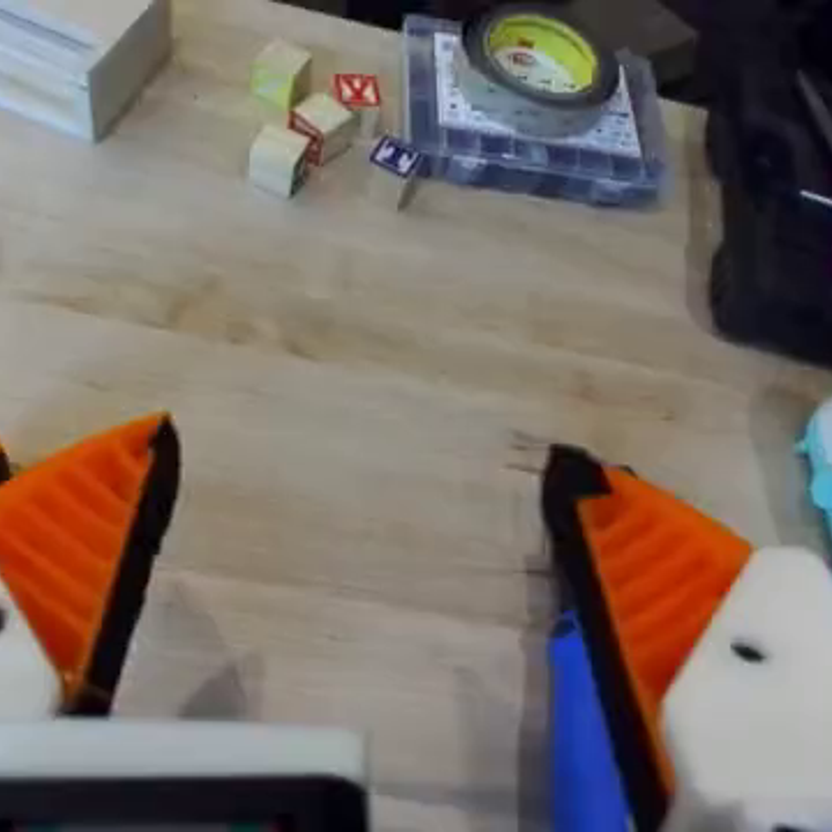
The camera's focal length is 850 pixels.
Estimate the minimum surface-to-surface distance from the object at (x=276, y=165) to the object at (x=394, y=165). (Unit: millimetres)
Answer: 42 mm.
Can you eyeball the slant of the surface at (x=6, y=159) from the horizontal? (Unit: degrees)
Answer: 0°.
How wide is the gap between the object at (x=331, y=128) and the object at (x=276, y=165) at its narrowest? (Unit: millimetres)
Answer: 11 mm.
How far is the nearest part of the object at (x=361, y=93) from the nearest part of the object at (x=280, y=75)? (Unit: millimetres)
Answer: 19 mm.
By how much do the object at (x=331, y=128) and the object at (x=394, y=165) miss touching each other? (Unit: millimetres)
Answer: 24 mm.
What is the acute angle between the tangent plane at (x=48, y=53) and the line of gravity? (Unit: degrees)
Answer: 28°.
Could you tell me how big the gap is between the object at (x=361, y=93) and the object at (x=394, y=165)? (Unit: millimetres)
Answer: 27 mm.
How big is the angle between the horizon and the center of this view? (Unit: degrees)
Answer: 58°.
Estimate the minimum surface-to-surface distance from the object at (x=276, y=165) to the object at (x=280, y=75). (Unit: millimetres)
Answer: 49 mm.
